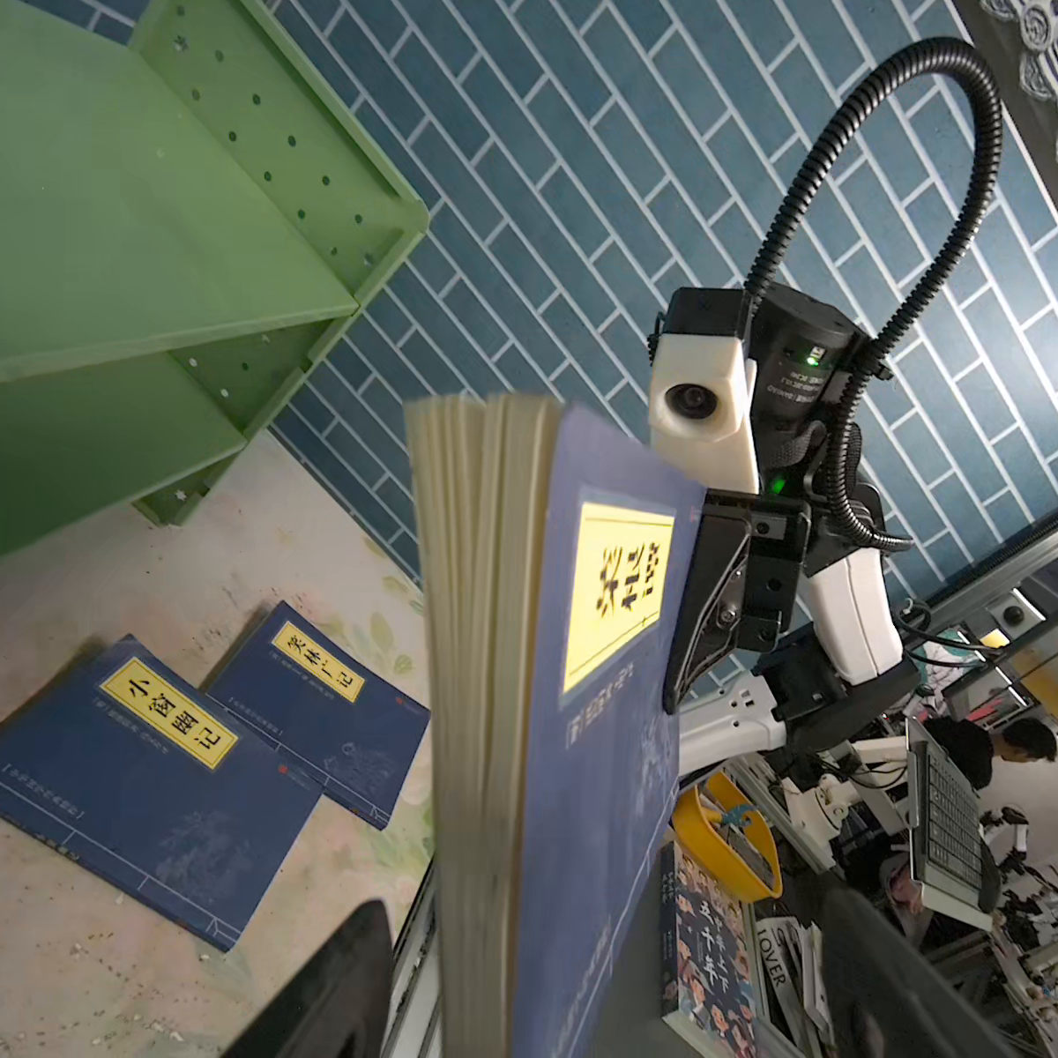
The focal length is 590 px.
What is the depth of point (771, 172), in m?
0.641
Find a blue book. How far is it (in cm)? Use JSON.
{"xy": [337, 718], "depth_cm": 55.8}
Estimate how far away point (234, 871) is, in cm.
42.1
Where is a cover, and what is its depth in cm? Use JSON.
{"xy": [707, 949], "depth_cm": 80.4}
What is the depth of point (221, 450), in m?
0.475
